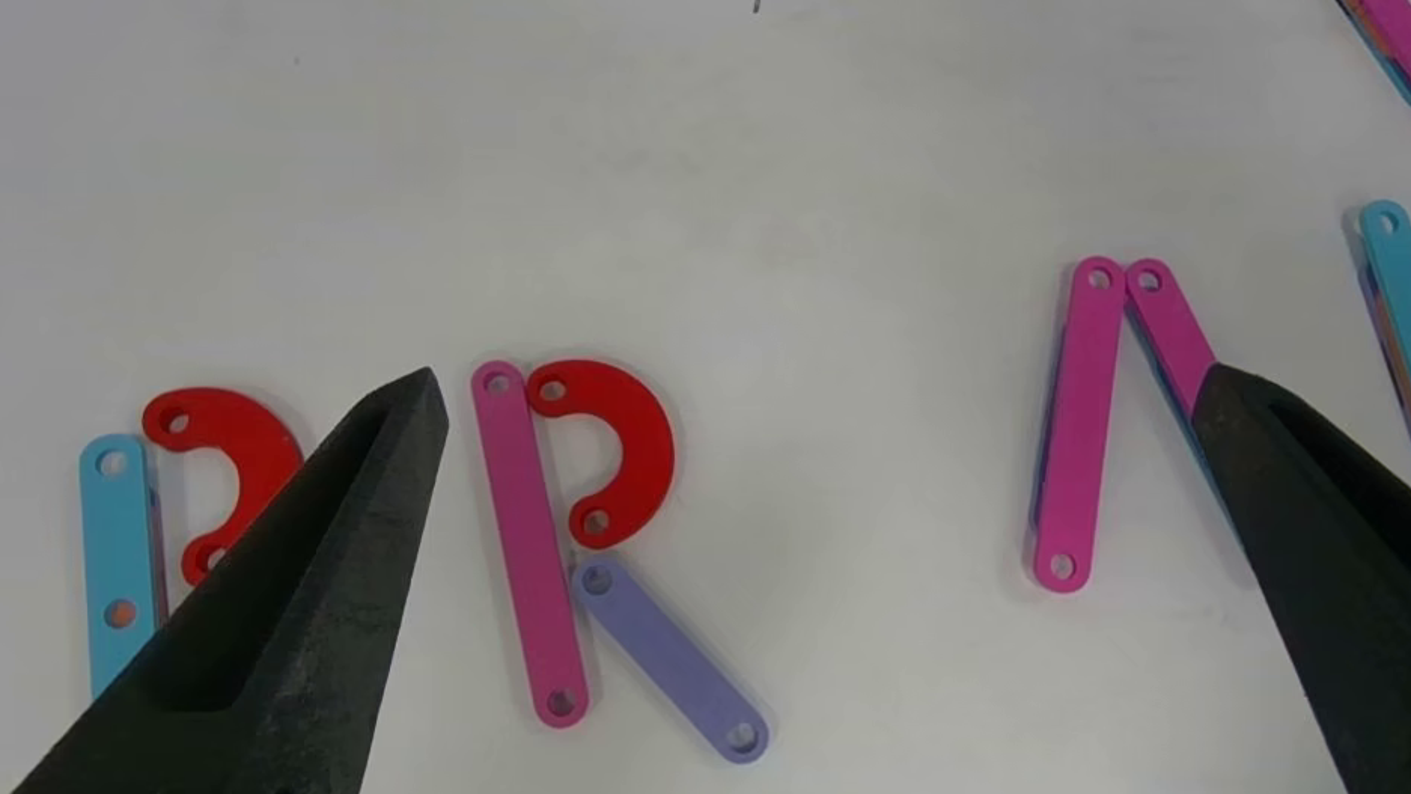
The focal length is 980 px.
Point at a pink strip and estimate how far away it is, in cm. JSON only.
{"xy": [517, 485], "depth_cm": 33.9}
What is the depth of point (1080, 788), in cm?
33.1
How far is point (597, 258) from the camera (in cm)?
37.3
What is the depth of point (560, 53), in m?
0.395
